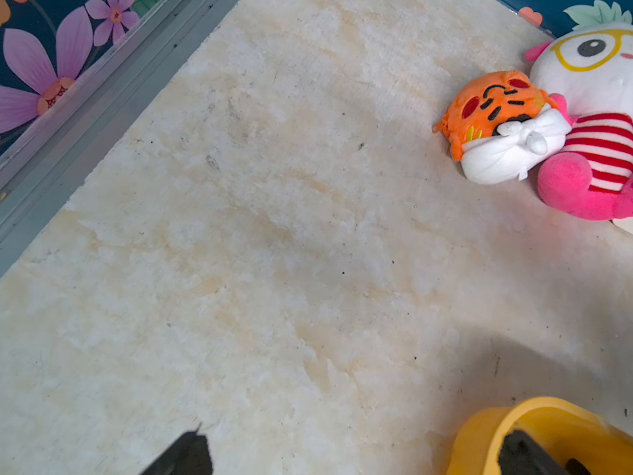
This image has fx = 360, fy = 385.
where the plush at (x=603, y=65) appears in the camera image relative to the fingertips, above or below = above
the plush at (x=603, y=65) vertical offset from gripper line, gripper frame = up by 76 millimetres
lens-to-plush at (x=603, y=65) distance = 331 millimetres
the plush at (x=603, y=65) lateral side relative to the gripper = right
